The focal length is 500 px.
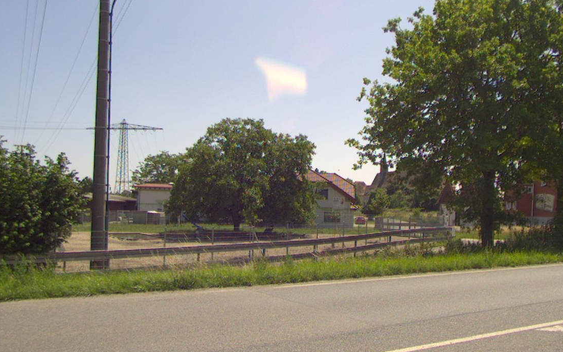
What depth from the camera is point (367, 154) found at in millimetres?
26554

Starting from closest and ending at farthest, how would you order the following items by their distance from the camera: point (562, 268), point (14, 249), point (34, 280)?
1. point (34, 280)
2. point (562, 268)
3. point (14, 249)

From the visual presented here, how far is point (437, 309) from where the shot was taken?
7883 mm

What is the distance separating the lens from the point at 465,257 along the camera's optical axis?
1431cm

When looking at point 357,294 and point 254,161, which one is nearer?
point 357,294

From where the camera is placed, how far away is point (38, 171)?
17055mm

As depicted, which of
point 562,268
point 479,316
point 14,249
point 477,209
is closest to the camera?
point 479,316

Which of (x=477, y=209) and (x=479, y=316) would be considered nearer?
(x=479, y=316)

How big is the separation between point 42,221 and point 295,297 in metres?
10.8

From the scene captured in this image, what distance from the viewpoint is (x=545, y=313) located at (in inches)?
299

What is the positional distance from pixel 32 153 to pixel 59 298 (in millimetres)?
11713

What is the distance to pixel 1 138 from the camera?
1706cm

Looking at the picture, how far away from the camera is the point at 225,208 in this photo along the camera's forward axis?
4669cm

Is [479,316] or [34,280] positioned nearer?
[479,316]

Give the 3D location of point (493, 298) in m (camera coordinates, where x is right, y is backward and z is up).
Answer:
(3.75, -8.95, -2.08)

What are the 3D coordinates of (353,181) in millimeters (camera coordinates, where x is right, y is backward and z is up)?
(9840, -69567, -783)

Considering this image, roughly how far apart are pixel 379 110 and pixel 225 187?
68.4 feet

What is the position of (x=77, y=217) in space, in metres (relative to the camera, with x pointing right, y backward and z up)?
(-7.33, -17.78, -1.42)

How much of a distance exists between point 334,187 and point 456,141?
4274 cm

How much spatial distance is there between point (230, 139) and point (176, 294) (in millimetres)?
40706

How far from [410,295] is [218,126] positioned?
136 feet

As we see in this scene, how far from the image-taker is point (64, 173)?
1758 centimetres

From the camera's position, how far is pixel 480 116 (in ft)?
71.4
